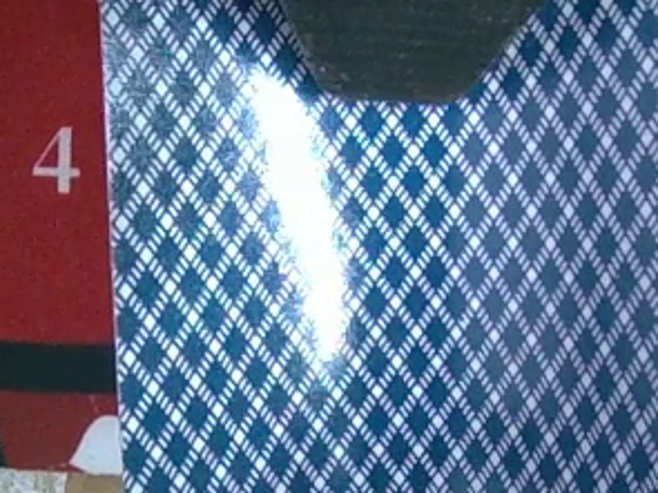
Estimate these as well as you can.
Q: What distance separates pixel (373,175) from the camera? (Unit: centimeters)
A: roughly 7.9 cm
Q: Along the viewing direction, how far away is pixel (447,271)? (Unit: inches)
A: roughly 3.1 in
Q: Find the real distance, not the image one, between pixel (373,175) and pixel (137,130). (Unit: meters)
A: roughly 0.021 m
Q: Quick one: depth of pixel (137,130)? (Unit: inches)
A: roughly 3.0 in
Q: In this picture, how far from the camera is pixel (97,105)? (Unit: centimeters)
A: roughly 17.6 cm
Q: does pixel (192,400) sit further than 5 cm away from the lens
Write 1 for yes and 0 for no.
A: 1
